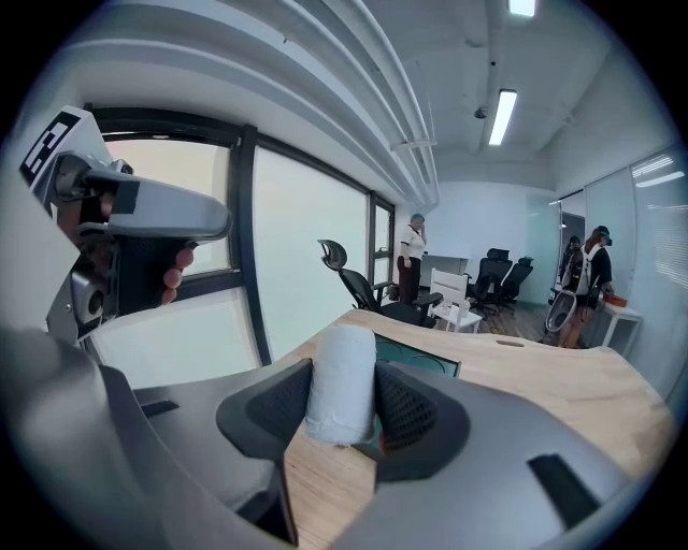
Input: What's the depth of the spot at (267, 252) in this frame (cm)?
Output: Depth: 98.2 cm.
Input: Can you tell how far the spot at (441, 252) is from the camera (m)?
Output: Maybe 3.105 m.
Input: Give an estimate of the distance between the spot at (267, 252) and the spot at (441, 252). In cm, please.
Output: About 334.1 cm, straight-line.
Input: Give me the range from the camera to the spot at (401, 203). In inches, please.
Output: It's roughly 98.0 in from the lens.
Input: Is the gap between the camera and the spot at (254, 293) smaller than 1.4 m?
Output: Yes
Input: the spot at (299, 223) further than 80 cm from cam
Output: Yes
